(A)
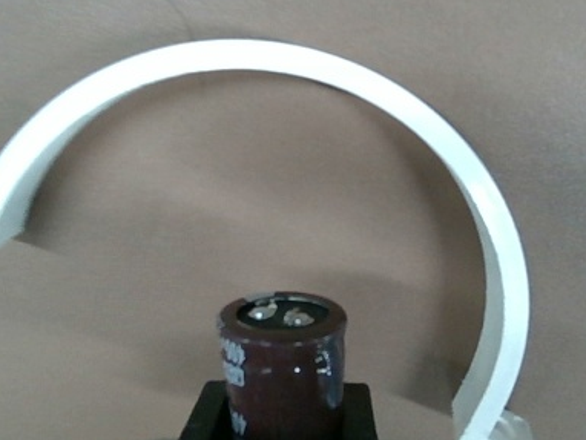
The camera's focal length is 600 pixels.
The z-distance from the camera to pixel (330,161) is 18 centimetres.
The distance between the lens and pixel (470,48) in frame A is 17 centimetres.
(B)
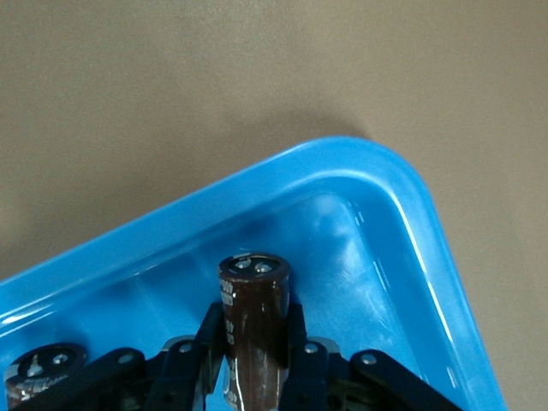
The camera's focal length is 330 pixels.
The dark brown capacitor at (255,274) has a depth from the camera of 13 centimetres.
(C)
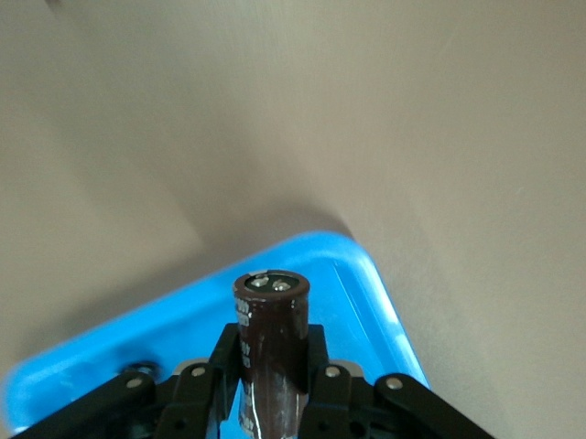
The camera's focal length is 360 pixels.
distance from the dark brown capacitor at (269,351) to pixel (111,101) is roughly 19 centimetres
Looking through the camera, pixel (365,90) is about 22 centimetres away.
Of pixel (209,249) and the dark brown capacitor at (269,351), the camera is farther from pixel (209,249).
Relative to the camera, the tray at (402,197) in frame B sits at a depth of 12 centimetres.
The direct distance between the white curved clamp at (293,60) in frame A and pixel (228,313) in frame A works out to 6 centimetres.
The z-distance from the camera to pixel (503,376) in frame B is 17 centimetres.
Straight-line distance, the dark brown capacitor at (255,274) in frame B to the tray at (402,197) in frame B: 6 centimetres.
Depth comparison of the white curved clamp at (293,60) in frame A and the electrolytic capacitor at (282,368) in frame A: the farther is the white curved clamp.
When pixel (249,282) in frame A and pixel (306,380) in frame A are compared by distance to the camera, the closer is pixel (306,380) in frame A.
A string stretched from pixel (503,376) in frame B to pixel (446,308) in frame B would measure 8 centimetres.
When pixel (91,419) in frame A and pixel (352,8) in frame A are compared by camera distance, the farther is pixel (91,419) in frame A.
